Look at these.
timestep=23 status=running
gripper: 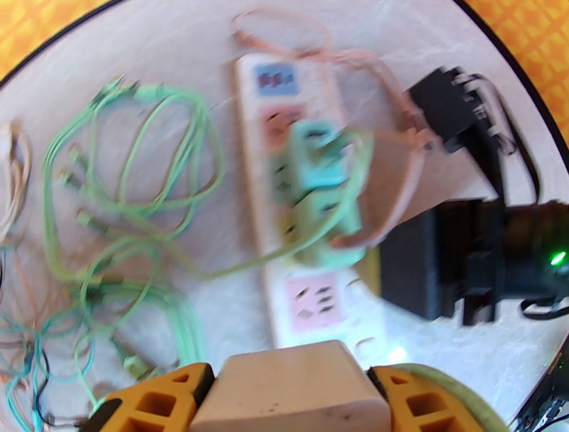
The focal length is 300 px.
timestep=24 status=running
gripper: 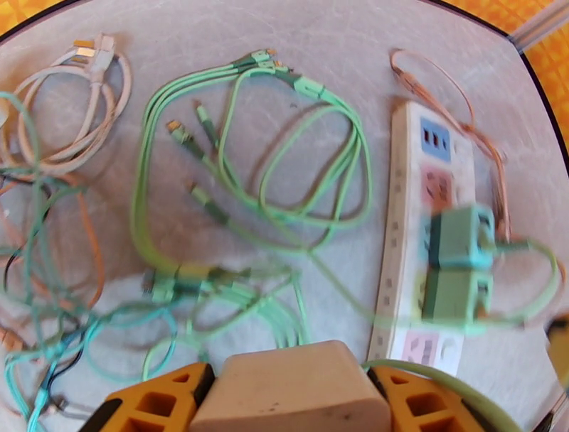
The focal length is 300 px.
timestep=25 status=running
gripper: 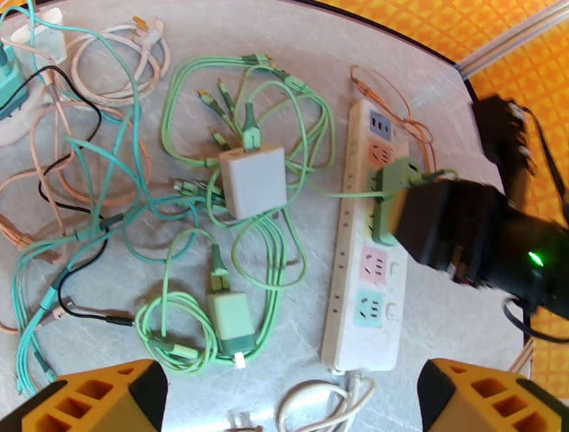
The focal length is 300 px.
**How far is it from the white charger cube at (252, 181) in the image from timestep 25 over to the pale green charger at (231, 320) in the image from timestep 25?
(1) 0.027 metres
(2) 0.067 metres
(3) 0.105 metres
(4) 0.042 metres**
(3)

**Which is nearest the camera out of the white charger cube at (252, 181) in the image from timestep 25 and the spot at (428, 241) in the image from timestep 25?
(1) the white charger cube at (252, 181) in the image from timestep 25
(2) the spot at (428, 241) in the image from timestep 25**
(2)

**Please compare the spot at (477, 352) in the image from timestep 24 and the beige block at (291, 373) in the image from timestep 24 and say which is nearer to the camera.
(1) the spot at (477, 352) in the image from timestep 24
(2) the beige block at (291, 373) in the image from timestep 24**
(2)

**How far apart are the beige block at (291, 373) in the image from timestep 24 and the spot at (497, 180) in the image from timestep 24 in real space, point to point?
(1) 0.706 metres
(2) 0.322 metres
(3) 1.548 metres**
(2)

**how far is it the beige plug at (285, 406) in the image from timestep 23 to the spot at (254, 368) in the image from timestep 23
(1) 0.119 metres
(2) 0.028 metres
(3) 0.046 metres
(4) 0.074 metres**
(2)

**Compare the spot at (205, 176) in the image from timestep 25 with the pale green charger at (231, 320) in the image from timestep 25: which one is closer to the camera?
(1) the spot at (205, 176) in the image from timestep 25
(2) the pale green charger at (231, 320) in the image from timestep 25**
(2)

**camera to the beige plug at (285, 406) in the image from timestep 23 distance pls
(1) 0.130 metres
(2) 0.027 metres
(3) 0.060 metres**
(3)

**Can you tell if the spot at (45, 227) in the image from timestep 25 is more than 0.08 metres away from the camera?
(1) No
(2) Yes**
(2)

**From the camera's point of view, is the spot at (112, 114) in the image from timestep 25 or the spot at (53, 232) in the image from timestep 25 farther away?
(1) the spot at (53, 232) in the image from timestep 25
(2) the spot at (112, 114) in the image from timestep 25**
(2)

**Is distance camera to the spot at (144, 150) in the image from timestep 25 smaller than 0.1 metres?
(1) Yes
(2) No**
(2)

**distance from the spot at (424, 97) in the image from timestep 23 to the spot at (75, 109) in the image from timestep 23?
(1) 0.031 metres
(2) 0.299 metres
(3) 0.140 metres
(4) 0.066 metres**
(2)

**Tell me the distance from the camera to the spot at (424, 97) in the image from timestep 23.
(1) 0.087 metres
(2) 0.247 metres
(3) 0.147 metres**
(3)

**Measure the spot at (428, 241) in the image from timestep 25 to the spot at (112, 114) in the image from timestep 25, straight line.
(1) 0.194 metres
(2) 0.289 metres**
(2)

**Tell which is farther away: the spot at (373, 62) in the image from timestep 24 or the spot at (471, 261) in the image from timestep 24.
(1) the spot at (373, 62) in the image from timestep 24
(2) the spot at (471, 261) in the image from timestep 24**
(1)

